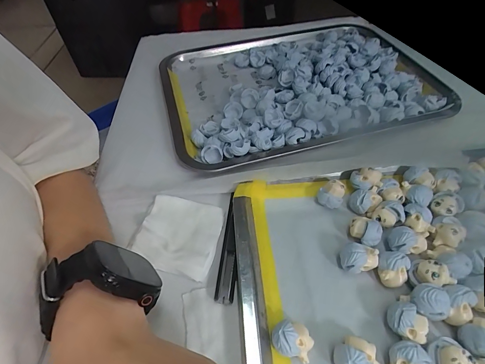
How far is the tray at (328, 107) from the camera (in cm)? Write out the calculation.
Opposite edges: (174, 149), (456, 94)
Physical span ~ 41.8 cm
Apparent span = sqrt((456 - 174)**2 + (149 - 94)**2) = 287 px
Focal length ~ 290 px
Distance = focal length * physical span / apparent span = 290 * 41.8 / 287 = 42.2 cm
